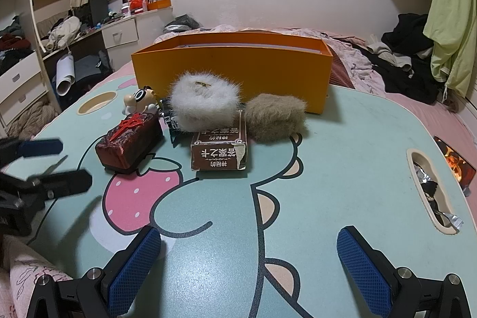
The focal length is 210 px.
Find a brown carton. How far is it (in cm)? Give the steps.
Location: (220, 149)
Endpoints: (192, 141), (246, 139)
Apparent span = √((246 - 192)² + (141 - 139)²) = 54 px
Physical span ≈ 3.8 cm
Distance from the camera = focal length × physical span / apparent span = 210 × 3.8 / 54 = 14.8 cm
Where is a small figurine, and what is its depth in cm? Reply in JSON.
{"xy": [140, 101], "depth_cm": 18.6}
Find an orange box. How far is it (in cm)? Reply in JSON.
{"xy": [232, 67], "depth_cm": 19.3}
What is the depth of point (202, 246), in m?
0.108
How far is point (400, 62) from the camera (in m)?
0.793
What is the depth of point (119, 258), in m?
0.071
